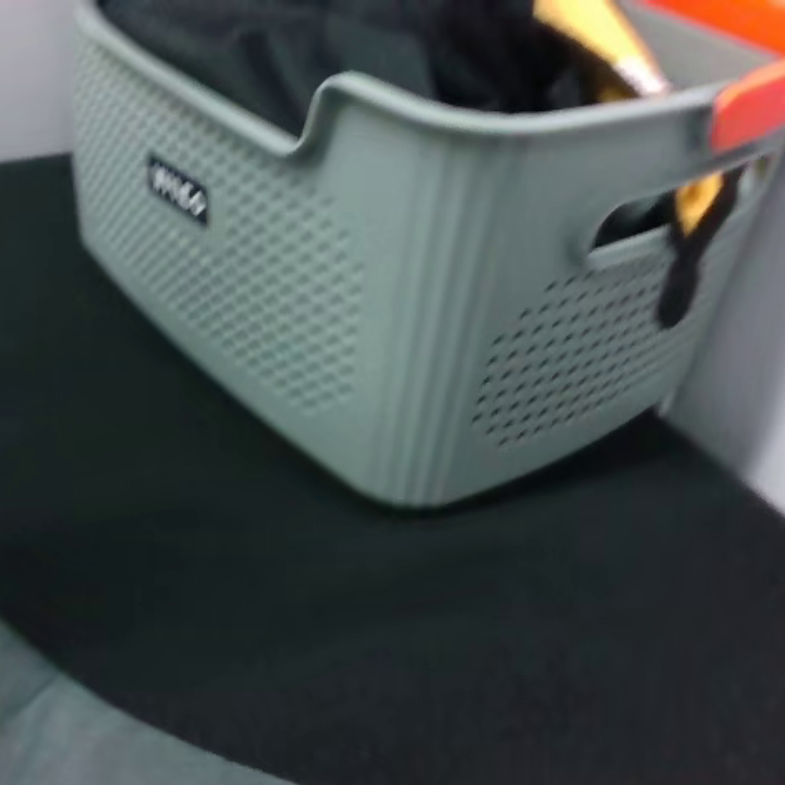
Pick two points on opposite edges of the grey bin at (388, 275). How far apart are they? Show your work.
Physical size ≈ 35.2 cm
Opposite edges: (92, 252), (736, 258)
Apparent size = √((736 - 92)² + (258 - 252)²) = 644 px
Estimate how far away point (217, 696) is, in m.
0.368
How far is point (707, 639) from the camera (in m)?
0.415
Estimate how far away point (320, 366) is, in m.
0.444
